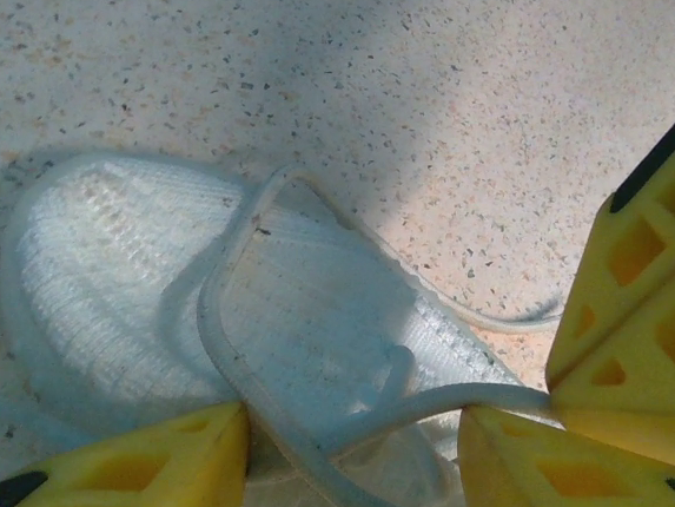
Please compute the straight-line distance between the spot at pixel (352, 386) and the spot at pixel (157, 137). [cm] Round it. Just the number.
10
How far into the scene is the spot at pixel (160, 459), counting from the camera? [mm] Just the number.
71
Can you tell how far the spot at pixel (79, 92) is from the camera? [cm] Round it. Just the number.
15
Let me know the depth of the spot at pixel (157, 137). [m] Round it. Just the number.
0.15
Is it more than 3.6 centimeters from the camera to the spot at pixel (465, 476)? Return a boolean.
true
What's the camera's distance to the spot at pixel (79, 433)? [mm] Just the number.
111
